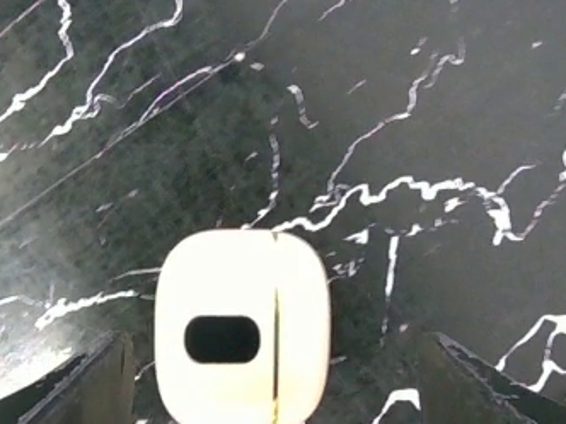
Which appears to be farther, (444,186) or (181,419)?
(444,186)

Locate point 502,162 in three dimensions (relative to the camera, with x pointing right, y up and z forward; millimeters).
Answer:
(65, 15, 200)

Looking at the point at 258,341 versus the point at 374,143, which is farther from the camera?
the point at 374,143

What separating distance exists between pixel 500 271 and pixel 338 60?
3.10 inches

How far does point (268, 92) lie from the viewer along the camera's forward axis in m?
0.19

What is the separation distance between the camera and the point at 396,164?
0.641 ft

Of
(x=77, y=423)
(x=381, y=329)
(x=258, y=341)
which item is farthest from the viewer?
(x=381, y=329)

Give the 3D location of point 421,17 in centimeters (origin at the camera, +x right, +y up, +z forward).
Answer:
(4.0, 5.6, 19.8)

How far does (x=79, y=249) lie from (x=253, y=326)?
53mm

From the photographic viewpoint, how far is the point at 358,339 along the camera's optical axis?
0.19 metres

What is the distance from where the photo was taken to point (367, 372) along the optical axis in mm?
193

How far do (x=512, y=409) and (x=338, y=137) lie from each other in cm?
11.2

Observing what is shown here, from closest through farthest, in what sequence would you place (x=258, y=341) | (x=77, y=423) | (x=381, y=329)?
(x=77, y=423) < (x=258, y=341) < (x=381, y=329)

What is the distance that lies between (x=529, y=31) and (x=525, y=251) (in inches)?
2.58

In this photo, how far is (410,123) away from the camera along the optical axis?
7.73 inches

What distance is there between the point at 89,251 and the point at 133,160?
28 millimetres

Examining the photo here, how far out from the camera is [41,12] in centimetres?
18.2

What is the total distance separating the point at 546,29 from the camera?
20.3 cm

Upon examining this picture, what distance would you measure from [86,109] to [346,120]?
72 millimetres

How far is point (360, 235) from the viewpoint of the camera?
0.19 meters

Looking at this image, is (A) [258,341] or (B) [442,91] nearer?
(A) [258,341]

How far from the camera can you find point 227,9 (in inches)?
7.45

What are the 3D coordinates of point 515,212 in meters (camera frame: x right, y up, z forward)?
(0.070, 0.000, 0.201)
